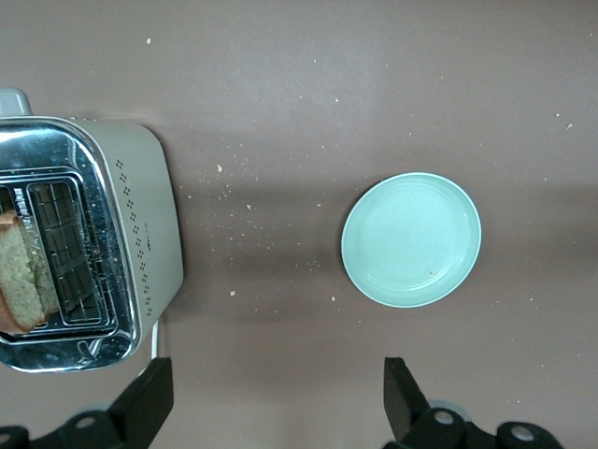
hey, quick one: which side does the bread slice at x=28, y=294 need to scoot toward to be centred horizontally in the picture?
Right.
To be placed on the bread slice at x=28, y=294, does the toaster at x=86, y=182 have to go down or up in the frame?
Down.
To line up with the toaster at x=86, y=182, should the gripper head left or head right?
Left.
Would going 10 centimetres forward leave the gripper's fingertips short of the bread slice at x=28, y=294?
Yes.
